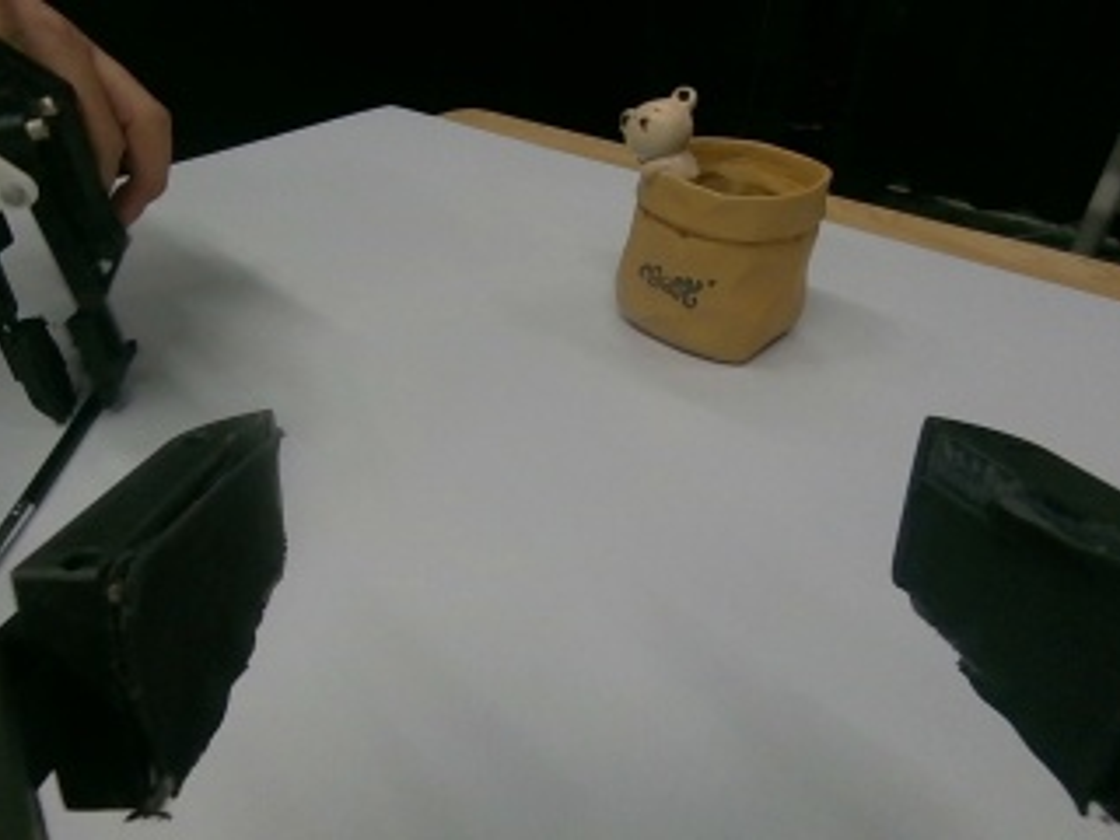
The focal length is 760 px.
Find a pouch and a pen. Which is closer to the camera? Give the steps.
Pouch: pixel (719, 246), depth ≈ 30.5 cm
Pen: pixel (36, 491), depth ≈ 27.7 cm
Comparison: 27.7 < 30.5
Closer: pen
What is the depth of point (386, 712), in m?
0.206
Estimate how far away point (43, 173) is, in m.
0.266
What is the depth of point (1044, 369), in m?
0.324
